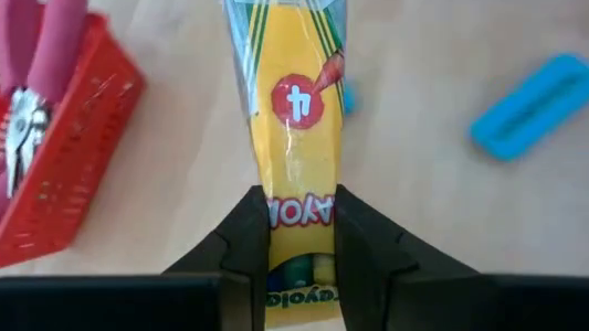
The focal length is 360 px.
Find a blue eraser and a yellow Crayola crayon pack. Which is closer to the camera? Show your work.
Blue eraser: at (565, 84), depth ≈ 14.5 cm
Yellow Crayola crayon pack: at (285, 21), depth ≈ 9.5 cm
Compare the depths: 9.5 < 14.5
Answer: yellow Crayola crayon pack
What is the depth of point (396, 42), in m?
0.187
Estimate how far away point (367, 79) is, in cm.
18.7
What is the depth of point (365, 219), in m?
0.081
